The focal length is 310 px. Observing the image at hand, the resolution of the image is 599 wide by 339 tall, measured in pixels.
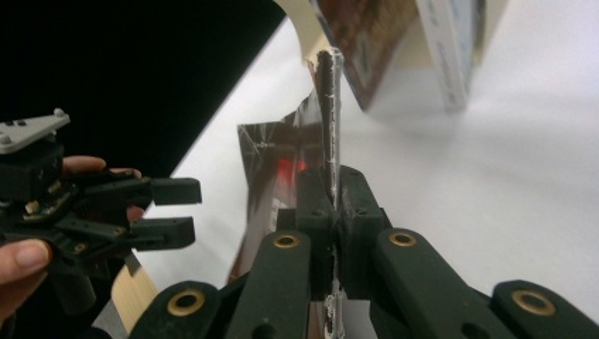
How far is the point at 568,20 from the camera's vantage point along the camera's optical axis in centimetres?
23.7

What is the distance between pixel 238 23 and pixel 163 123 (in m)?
0.47

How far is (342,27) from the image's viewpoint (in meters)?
0.24

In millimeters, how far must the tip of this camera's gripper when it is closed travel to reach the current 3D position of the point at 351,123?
209

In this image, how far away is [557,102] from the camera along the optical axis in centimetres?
21.2

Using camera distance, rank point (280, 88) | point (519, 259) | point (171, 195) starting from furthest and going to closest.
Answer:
1. point (280, 88)
2. point (171, 195)
3. point (519, 259)

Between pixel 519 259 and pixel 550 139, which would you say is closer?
pixel 519 259

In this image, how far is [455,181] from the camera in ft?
0.73

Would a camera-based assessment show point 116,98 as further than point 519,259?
Yes

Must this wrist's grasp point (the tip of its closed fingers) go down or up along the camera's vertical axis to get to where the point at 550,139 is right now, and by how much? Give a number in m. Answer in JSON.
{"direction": "up", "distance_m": 0.027}

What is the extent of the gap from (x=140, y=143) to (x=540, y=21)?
1.12 m

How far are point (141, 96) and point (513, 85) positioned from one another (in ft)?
3.52

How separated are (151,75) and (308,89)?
85.0 cm

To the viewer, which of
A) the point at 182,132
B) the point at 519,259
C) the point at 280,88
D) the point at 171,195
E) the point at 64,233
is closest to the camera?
the point at 519,259

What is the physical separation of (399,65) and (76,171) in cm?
31.3

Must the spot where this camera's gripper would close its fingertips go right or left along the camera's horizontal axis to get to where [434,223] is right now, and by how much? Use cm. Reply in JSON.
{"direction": "right", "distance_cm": 8.7}

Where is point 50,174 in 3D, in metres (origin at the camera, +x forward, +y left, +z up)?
(0.219, 0.179, -0.003)

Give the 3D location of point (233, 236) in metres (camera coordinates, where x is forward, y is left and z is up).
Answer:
(0.322, 0.069, -0.070)

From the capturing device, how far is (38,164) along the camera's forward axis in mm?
205

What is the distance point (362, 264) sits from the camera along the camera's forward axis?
78 mm

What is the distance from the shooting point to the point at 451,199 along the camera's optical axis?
219mm

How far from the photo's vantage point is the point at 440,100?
0.869 ft

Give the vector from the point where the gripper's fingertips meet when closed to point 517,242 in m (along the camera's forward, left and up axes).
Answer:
(0.073, -0.124, -0.037)

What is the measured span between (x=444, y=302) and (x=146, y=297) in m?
0.38

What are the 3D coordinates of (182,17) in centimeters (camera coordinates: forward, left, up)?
(103.1, 39.3, 51.5)

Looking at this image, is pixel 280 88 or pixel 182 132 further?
pixel 182 132

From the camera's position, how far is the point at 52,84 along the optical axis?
87.9 cm
